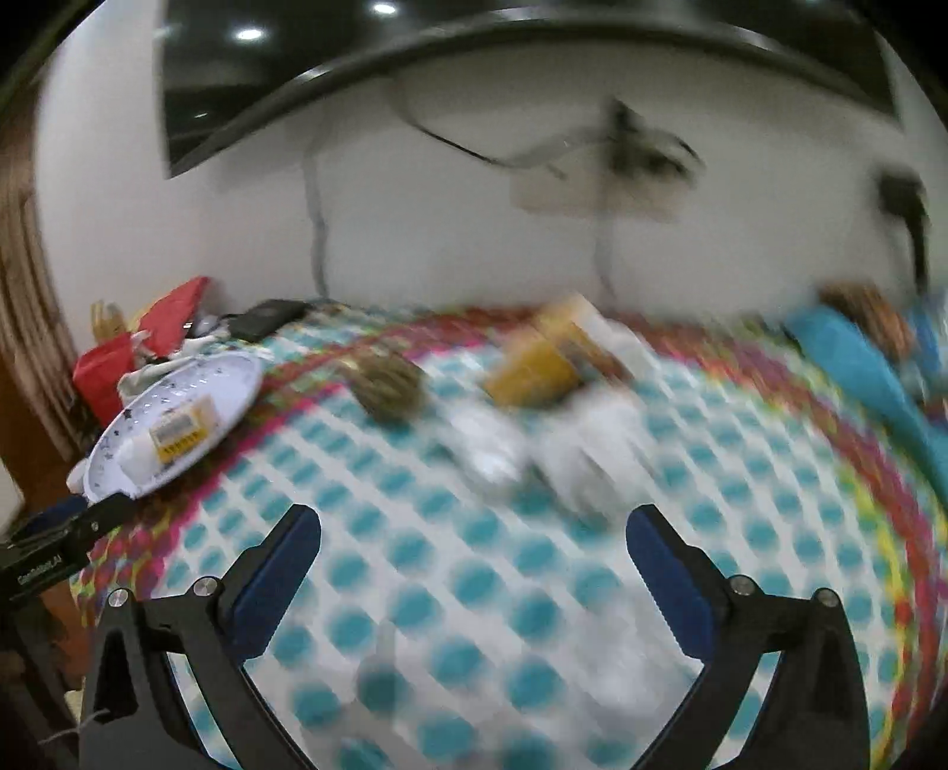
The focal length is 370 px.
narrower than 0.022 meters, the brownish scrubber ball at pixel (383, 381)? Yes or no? No.
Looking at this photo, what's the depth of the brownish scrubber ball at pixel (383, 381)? 0.244 meters.
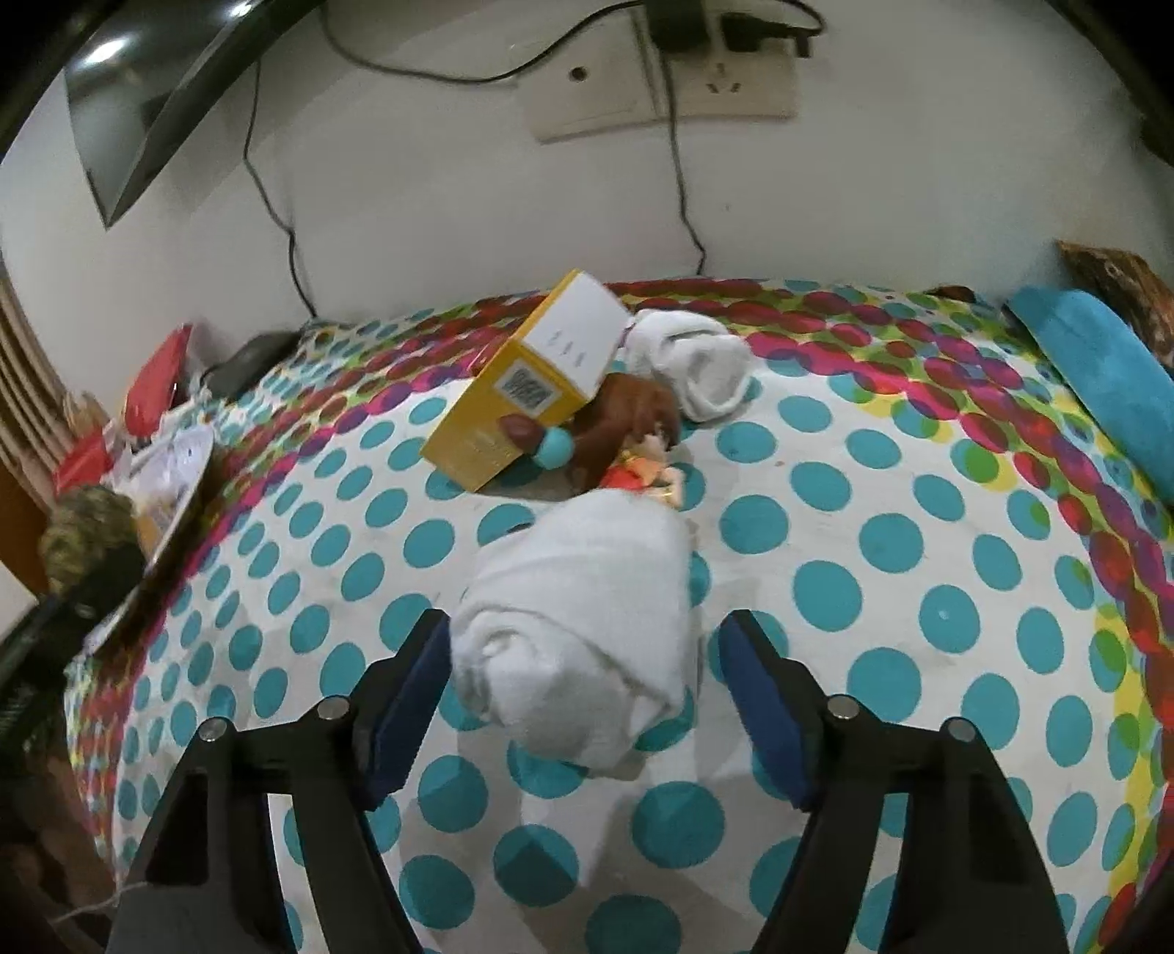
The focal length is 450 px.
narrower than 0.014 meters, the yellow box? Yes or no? No.
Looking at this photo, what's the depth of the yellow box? 0.123 meters.
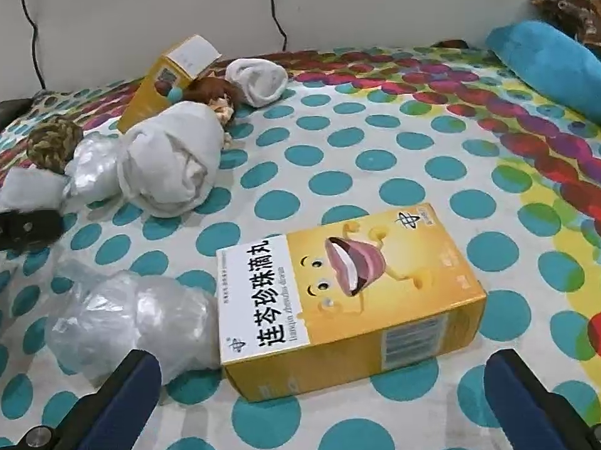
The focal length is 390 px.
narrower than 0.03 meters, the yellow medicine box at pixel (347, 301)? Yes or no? No.
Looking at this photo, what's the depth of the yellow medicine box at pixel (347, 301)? 0.118 meters.
